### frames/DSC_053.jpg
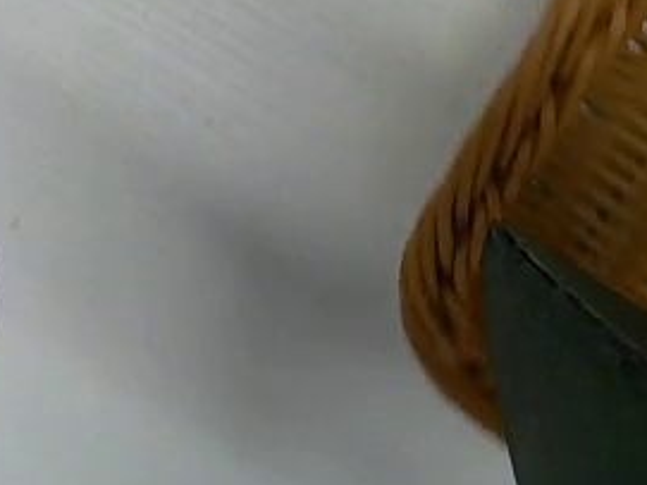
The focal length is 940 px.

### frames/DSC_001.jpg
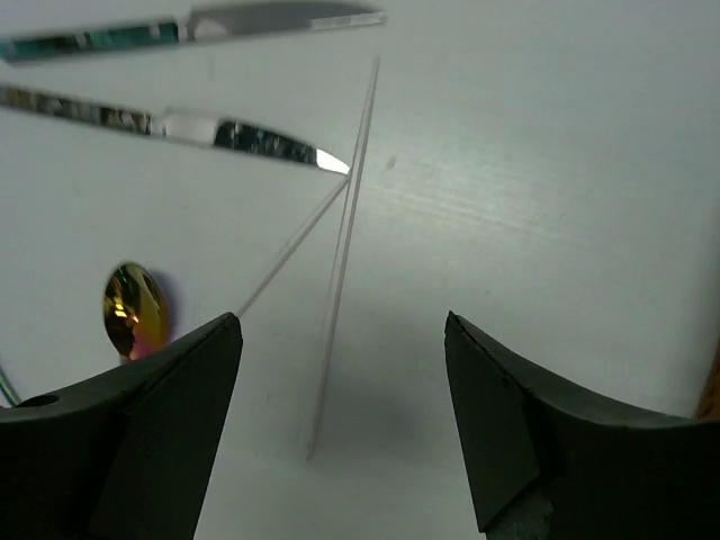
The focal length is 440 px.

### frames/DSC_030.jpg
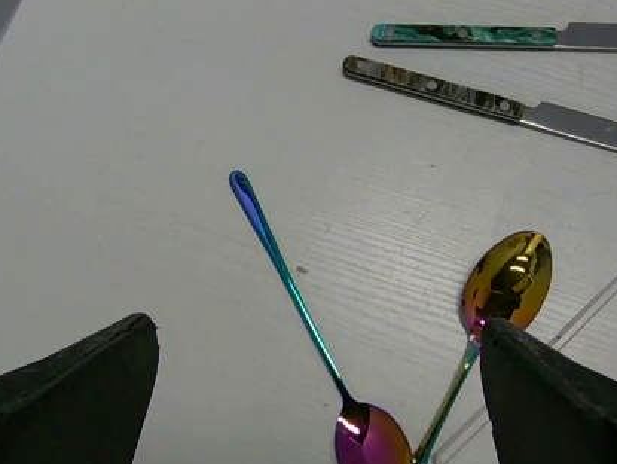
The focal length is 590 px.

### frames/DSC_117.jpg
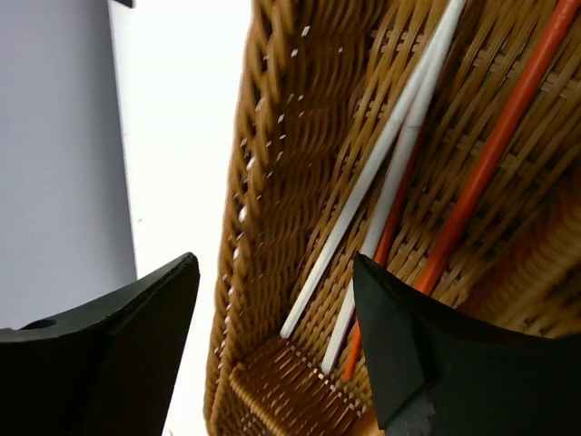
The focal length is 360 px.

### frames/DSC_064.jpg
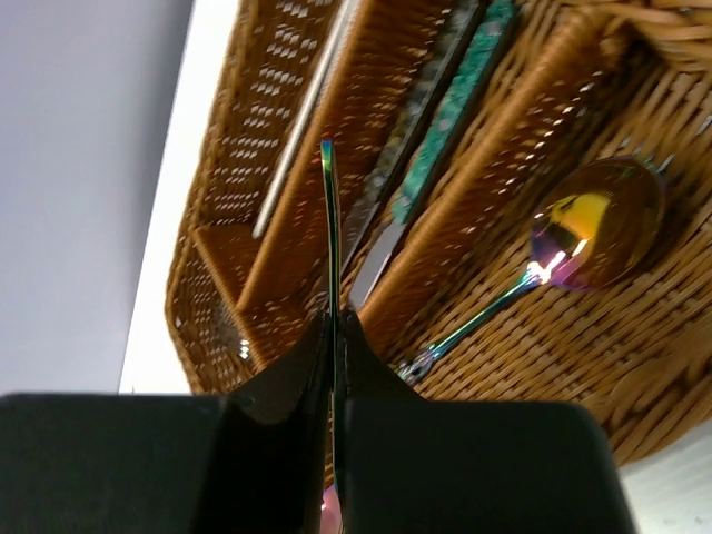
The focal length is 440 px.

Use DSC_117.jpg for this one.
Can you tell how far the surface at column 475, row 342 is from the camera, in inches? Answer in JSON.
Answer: {"result_in": 2.4}
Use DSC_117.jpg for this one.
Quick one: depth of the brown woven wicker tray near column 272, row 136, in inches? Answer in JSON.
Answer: {"result_in": 5.3}
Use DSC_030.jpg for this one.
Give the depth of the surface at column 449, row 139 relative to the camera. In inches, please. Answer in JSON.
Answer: {"result_in": 14.1}
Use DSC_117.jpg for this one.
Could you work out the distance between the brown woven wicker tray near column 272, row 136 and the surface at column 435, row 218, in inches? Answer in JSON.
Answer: {"result_in": 3.1}
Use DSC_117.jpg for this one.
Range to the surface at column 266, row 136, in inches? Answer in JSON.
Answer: {"result_in": 5.2}
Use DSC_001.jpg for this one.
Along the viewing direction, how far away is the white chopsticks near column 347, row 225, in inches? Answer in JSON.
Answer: {"result_in": 10.1}
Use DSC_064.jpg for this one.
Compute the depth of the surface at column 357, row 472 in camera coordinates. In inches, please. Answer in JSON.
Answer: {"result_in": 1.2}
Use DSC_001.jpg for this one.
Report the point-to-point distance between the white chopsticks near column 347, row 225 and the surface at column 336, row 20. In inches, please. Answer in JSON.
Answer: {"result_in": 4.7}
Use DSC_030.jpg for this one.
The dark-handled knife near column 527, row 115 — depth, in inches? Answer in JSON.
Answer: {"result_in": 14.0}
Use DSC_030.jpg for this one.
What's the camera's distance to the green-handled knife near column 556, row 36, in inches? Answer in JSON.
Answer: {"result_in": 14.4}
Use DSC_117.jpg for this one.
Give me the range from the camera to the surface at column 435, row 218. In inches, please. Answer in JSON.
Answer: {"result_in": 6.0}
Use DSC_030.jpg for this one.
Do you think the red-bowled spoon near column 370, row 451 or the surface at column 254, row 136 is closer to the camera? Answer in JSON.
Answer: {"result": "red-bowled spoon near column 370, row 451"}
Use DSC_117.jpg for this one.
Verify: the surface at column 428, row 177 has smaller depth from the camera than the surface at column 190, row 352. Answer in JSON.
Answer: {"result": true}
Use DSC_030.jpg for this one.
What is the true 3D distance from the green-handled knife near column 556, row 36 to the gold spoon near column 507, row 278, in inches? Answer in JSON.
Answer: {"result_in": 6.6}
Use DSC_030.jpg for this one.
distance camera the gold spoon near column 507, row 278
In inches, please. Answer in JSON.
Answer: {"result_in": 12.0}
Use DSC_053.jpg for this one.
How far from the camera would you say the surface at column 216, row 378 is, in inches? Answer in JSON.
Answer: {"result_in": 11.6}
